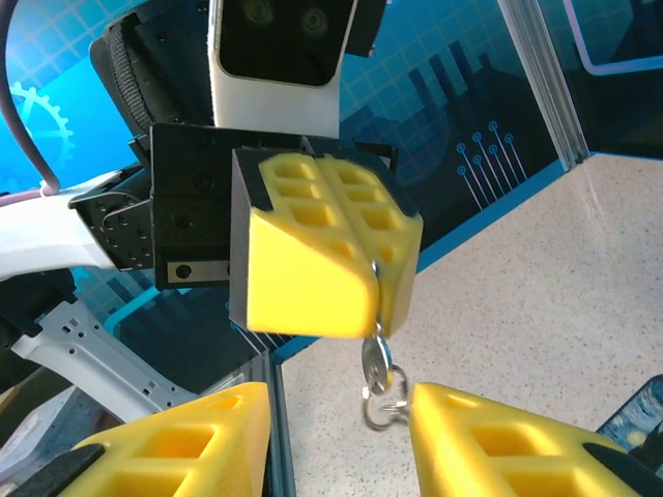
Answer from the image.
Operator: If you measured straight from pixel (215, 79) to pixel (390, 228) with a ruler, what would you get? Round it.
Robot: 0.08 m
Operator: How far is pixel (250, 303) from where the picture was taken? Round it.
Robot: 0.11 m
Operator: If I'm looking through this camera, how far away is pixel (221, 421)? Round it.
Robot: 0.07 m
Operator: Now determine: pixel (554, 444) or pixel (54, 437), which is farther from the camera?
Robot: pixel (54, 437)
Operator: Check whether the distance from the camera to pixel (215, 79) exceeds 0.3 m. (Y/N)
Robot: N
Operator: What distance is there between pixel (283, 419) and pixel (250, 303)? Round it.
Robot: 0.58 m
